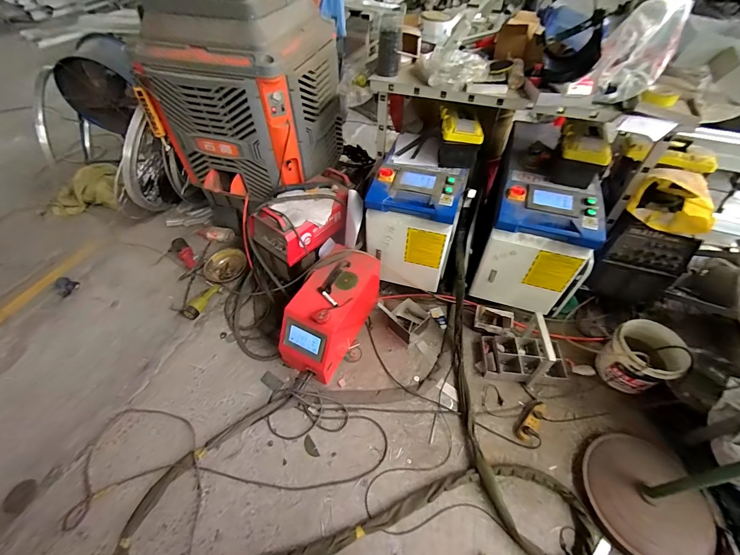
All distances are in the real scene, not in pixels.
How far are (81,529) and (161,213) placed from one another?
184.0 cm

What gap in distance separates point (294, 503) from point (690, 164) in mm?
2263

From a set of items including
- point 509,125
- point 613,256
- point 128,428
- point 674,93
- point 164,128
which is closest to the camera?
point 674,93

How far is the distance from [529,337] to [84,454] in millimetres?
2108

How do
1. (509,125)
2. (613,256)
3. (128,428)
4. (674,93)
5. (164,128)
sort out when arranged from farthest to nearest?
(509,125), (164,128), (613,256), (128,428), (674,93)

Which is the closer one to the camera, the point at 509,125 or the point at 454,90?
the point at 454,90

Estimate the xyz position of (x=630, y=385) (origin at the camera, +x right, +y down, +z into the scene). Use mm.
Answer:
(1204, 499, 1482)

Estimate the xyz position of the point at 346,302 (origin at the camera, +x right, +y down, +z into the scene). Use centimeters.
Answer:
(-10.5, 11.2, 145.7)

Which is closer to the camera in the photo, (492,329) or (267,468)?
(267,468)

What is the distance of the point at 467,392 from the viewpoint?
5.098 ft

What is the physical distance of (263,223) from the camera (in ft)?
5.30

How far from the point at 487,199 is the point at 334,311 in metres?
1.52

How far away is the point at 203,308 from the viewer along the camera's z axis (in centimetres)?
183.5

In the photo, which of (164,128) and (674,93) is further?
(164,128)

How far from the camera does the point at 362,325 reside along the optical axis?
5.858ft

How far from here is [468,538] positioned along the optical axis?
1.18m

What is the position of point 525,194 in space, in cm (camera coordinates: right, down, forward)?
(68.5, -36.5, 140.8)

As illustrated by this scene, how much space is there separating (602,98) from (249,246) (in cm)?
176.2

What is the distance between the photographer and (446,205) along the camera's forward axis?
140.7 centimetres

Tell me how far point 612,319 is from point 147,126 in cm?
280.7

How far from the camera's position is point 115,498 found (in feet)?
4.12

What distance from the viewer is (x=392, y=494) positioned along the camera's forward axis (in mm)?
1267

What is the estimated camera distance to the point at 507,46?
58.60 inches
